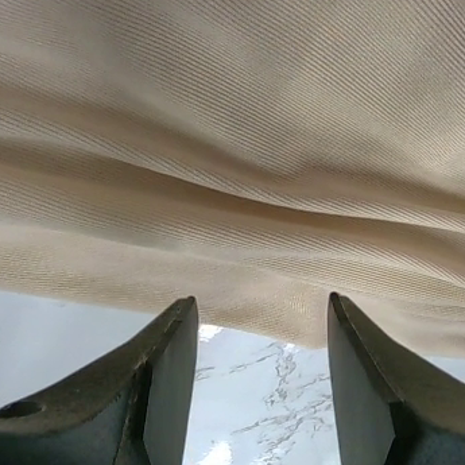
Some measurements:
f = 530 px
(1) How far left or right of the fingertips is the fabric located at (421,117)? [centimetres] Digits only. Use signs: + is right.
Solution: 4.8
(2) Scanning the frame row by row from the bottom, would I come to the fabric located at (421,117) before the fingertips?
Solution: no
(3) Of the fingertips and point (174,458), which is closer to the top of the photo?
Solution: the fingertips
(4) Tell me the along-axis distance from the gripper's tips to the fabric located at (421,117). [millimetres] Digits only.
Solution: 46
